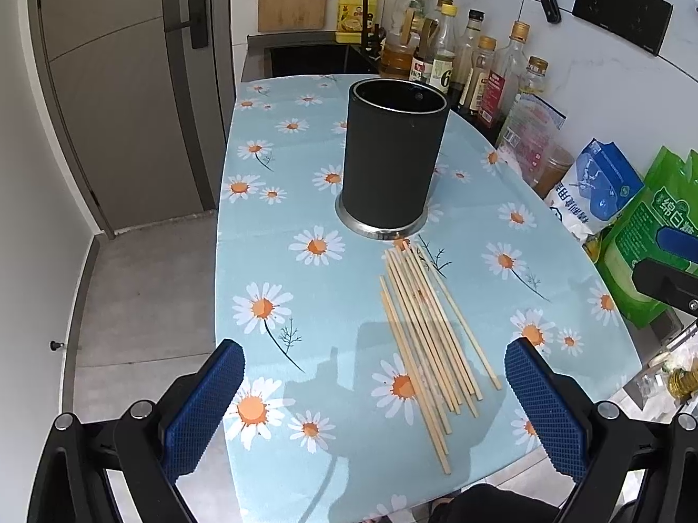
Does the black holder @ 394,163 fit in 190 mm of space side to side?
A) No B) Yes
B
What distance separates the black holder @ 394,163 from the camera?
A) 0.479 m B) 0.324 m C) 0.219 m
B
